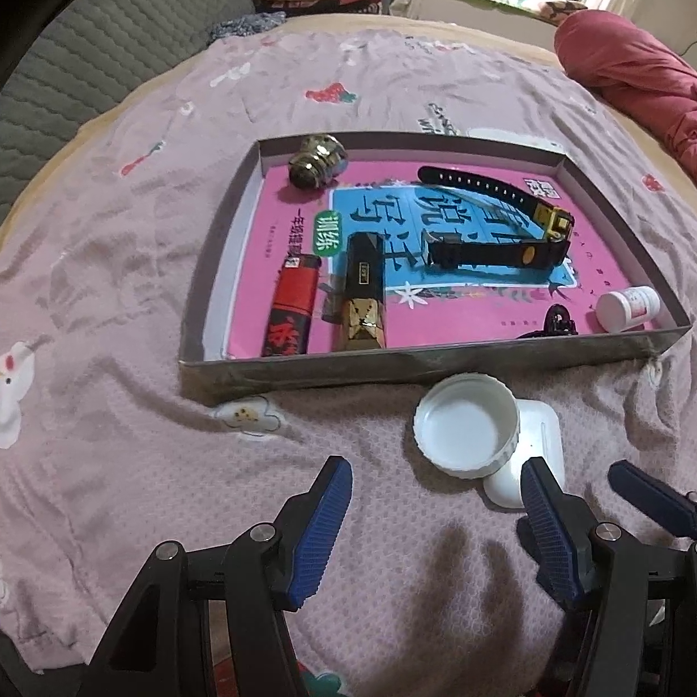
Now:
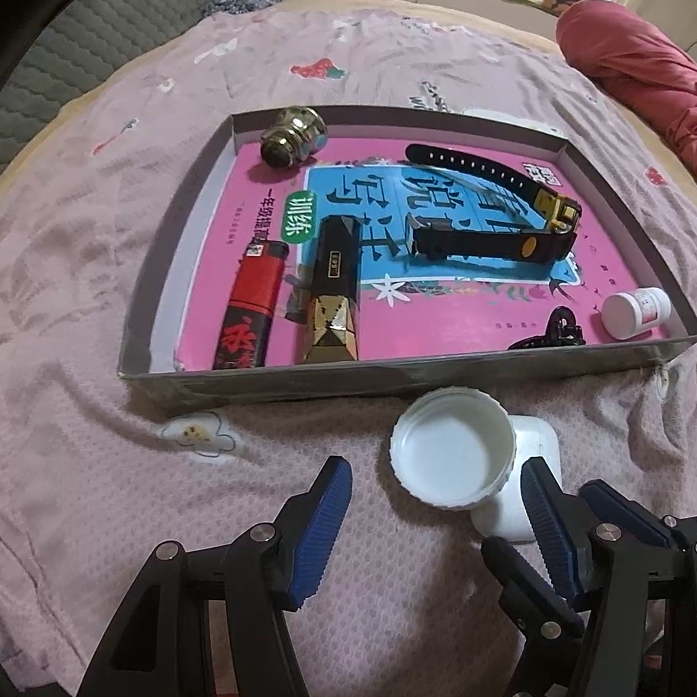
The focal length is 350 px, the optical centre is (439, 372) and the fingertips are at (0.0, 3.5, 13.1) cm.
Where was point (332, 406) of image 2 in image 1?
[363, 391]
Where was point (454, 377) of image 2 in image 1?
[467, 365]
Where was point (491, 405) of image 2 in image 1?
[498, 387]
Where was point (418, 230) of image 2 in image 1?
[432, 244]
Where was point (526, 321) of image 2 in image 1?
[528, 319]
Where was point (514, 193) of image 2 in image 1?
[516, 208]
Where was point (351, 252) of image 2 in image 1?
[377, 263]
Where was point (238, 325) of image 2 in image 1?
[282, 324]
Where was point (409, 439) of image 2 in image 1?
[430, 417]
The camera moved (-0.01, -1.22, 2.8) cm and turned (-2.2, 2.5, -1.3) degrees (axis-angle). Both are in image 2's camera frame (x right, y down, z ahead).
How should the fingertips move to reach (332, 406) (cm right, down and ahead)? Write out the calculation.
Match in image 1: (363, 391)
Lens distortion: small
With the camera's turn undone = (363, 391) rotated by (2.2, -2.5, 1.3) degrees = (347, 376)
Disparity in y = 376 - 406 = -30 px
Pixels from centre = 376 - 372 = 4 px
Depth = (focal length · move down - pixels from centre · move ahead) / disparity = (350 · (-1.22) - 4 · 2.8) / (-30) = (-427 - 11.2) / (-30) = -438.2 / (-30) = 14.6 cm
Right of the camera ≈ -4.6 cm
Down from the camera ≈ 1.5 cm
From the fingertips = (right, down, depth) - fingertips = (-4.6, 1.5, 14.6) - (0.0, 3.5, 13.1) = (-4.6, -2.0, 1.5) cm
Would closing now pinch that exact spot? no
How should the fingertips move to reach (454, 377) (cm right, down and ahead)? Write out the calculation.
Match in image 1: (467, 365)
Lens distortion: small
With the camera's turn undone = (467, 365) rotated by (2.2, -2.5, 1.3) degrees = (452, 352)
Disparity in y = 352 - 377 = -25 px
Pixels from centre = 352 - 372 = -20 px
Depth = (focal length · move down - pixels from centre · move ahead) / disparity = (350 · (-1.22) - (-20) · 2.8) / (-25) = (-427 - (-56)) / (-25) = -371 / (-25) = 14.8 cm
Right of the camera = (x - centre x) · depth / focal length = (454 - 439) · 14.8 / 350 = 0.6 cm
Down from the camera = (y - centre y) · depth / focal length = (377 - 372) · 14.8 / 350 = 0.2 cm
From the fingertips = (right, down, depth) - fingertips = (0.6, 0.2, 14.8) - (0.0, 3.5, 13.1) = (0.6, -3.3, 1.7) cm
Would closing now pinch that exact spot? no
